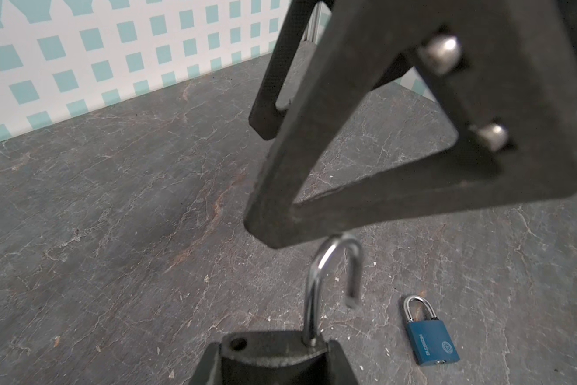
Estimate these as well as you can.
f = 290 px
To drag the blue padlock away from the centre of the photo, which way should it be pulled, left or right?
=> right
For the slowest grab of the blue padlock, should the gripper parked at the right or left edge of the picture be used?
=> left
